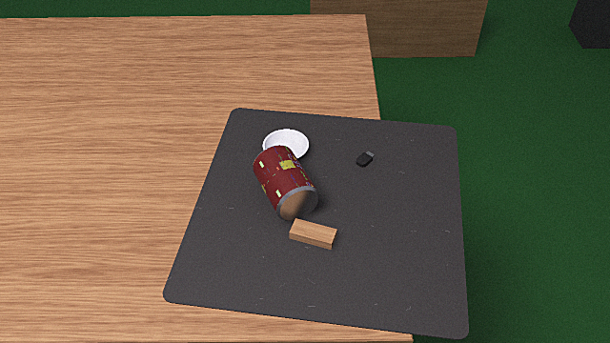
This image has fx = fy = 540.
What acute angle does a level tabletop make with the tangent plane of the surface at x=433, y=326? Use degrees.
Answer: 0
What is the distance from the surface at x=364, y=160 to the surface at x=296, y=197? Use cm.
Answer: 17.9
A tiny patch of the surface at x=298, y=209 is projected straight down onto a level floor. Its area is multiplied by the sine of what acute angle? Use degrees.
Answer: 0
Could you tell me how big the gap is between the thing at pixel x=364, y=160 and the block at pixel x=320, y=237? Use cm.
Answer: 15.5
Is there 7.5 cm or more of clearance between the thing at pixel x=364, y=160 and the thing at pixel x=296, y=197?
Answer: Yep.
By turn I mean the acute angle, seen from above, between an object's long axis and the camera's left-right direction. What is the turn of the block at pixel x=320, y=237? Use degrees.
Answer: 19
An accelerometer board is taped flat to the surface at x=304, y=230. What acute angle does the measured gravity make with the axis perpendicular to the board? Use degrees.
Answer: 0
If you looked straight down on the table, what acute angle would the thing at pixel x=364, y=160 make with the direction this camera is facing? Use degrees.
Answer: 42
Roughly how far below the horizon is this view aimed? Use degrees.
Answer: 46
